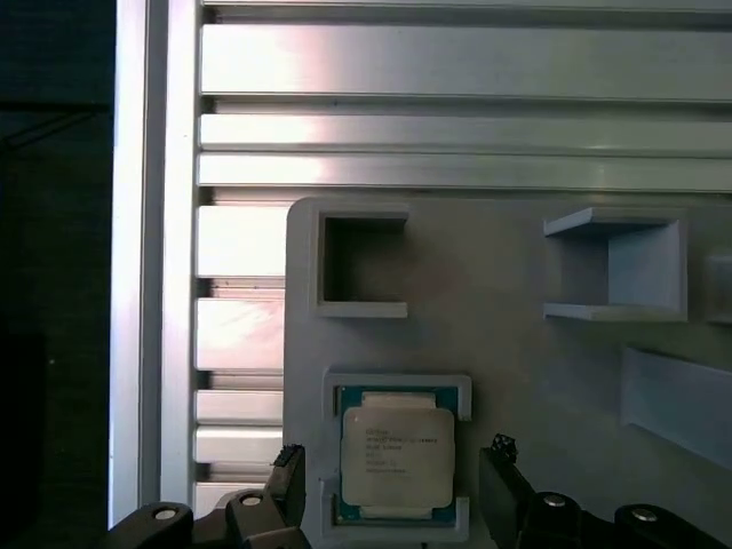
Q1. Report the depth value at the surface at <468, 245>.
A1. Approx. 19.0cm

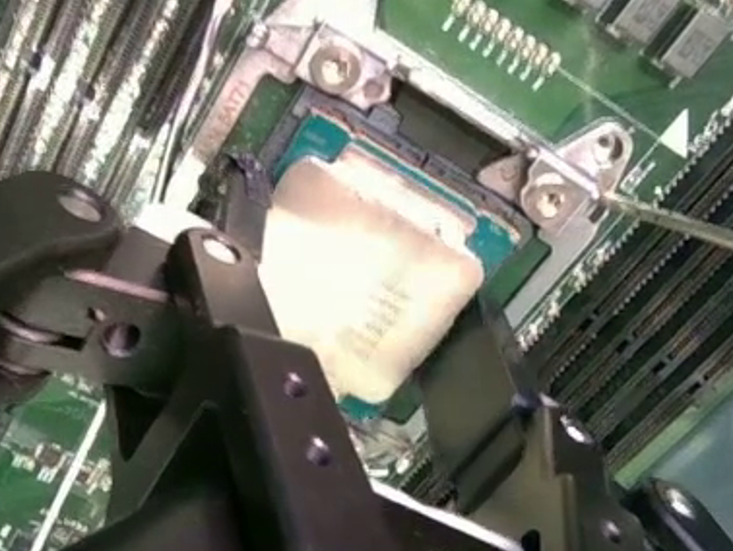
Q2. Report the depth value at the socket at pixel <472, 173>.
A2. Approx. 14.9cm

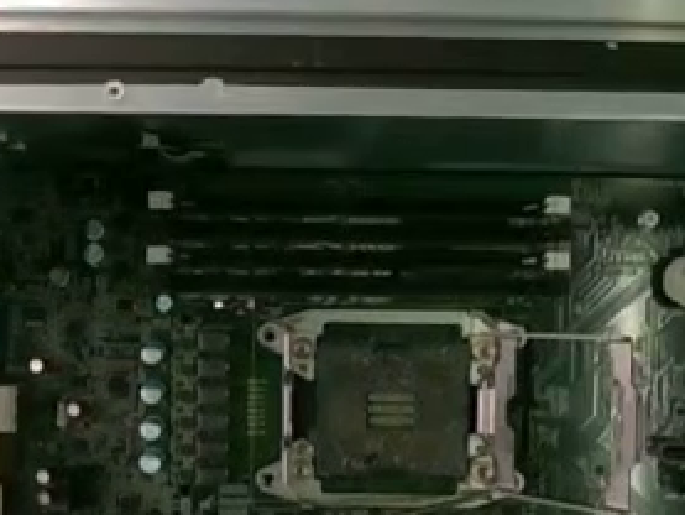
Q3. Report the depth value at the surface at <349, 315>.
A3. Approx. 37.9cm

